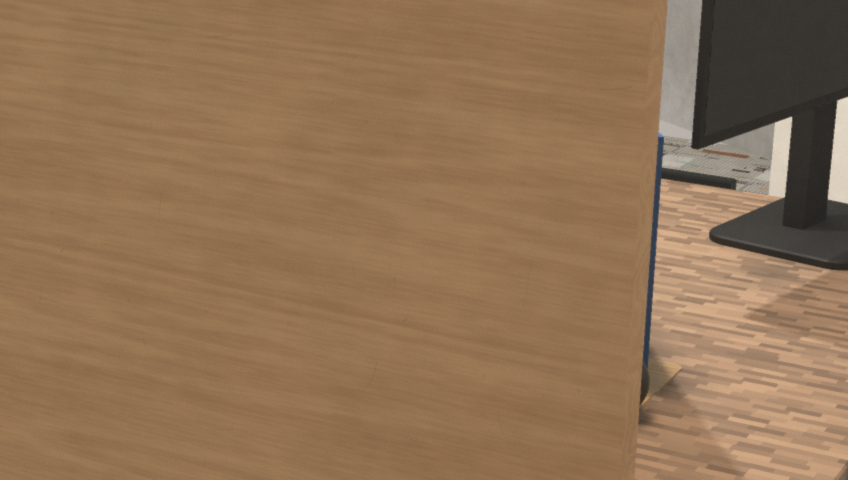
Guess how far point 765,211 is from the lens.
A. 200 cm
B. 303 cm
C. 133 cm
A.
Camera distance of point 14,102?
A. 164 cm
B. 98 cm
B.
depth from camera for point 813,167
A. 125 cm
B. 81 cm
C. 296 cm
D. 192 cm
D.
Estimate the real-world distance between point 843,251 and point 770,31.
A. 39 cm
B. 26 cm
B.
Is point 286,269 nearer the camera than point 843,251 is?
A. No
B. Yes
B.
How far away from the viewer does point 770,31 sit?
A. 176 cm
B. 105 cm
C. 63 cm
A.
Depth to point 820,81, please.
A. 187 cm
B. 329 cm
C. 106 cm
A.
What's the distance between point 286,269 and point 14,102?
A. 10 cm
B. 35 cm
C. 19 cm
C.
